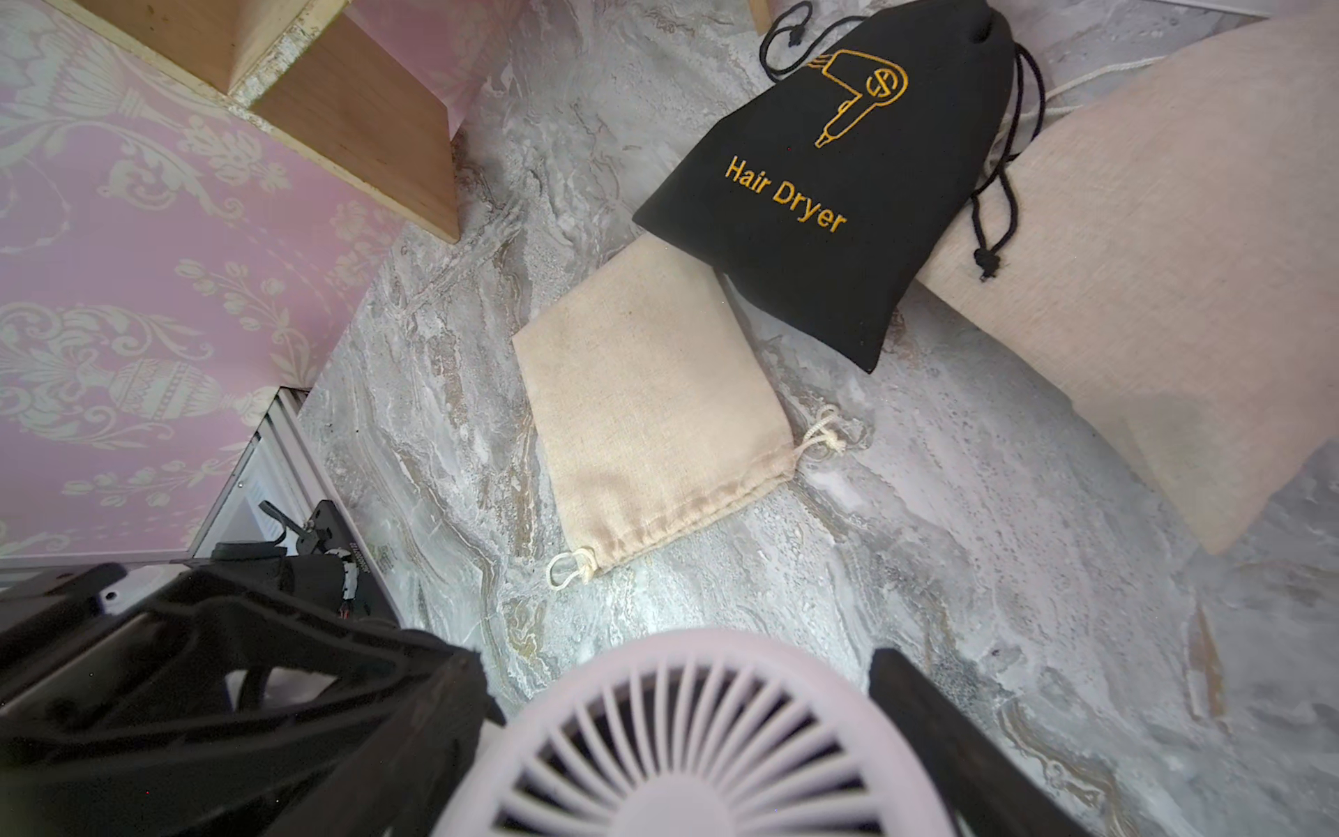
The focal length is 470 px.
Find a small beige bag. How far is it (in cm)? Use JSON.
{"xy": [652, 413], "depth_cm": 39.5}
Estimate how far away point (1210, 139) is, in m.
0.216
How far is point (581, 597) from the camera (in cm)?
39.4
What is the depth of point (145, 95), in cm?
44.7
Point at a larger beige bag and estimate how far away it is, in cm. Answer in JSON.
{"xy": [1160, 290], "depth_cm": 21.3}
